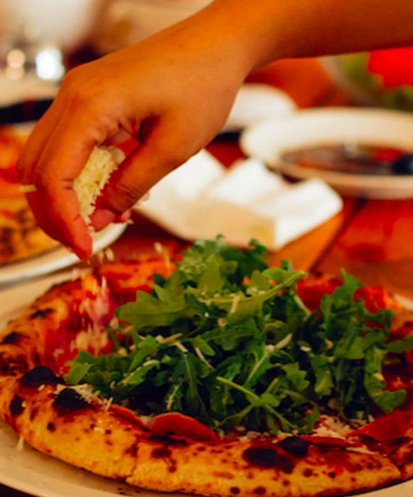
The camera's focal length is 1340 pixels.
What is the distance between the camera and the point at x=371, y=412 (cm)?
It's roughly 69 centimetres from the lens.
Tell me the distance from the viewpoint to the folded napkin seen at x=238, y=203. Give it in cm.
Around 101 centimetres.
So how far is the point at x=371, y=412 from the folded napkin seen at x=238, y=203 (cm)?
Roughly 34 centimetres.
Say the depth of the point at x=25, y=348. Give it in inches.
That's 28 inches.
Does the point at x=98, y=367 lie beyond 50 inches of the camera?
No
